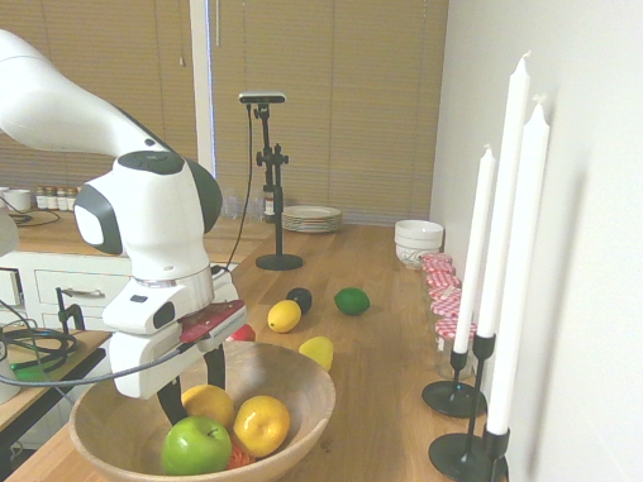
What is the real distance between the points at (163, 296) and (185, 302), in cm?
2.6
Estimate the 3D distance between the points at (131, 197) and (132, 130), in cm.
22.4
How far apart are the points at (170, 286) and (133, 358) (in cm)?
8.6
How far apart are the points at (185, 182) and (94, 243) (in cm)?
13.9
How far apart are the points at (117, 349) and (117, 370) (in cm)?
2.4
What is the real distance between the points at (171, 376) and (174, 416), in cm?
6.3
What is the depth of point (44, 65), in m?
0.669
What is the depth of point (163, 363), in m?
0.569
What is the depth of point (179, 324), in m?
0.584
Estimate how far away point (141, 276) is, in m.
0.555
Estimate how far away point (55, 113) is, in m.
0.649
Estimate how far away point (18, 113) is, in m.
0.637
